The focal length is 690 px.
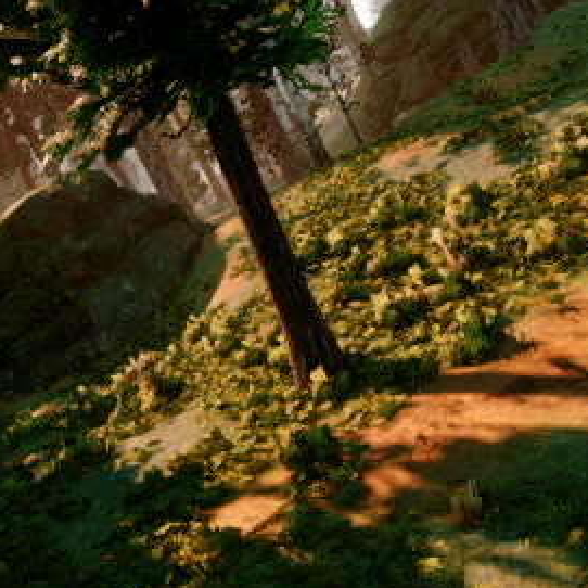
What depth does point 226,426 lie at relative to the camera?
8.59 metres

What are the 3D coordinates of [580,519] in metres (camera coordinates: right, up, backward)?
(1.77, -1.47, -5.02)

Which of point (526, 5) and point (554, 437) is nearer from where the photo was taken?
point (554, 437)

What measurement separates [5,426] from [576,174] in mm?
12207

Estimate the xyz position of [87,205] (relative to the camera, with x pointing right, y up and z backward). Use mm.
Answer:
(-5817, 2493, -18774)

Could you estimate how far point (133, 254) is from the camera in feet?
61.8

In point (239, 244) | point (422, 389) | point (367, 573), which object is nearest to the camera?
point (367, 573)

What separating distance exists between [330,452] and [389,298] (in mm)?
4695

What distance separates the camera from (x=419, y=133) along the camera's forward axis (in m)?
18.3

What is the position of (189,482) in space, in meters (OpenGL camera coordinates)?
(-1.12, -1.99, -7.18)

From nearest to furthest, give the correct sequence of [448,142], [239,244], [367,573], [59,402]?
[367,573], [59,402], [448,142], [239,244]

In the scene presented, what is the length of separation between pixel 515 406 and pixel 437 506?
1.74 meters

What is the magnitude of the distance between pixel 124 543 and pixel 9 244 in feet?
44.8

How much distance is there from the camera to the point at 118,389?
505 inches

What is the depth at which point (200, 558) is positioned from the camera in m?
5.49

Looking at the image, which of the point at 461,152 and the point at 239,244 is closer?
the point at 461,152

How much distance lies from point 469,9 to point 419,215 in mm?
29603

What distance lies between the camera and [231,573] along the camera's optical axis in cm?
505

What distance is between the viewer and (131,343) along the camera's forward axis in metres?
16.6

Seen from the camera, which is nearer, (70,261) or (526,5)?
(70,261)

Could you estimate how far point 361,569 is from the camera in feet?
16.5

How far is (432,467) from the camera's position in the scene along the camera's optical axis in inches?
245

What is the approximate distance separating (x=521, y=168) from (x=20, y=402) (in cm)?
1286
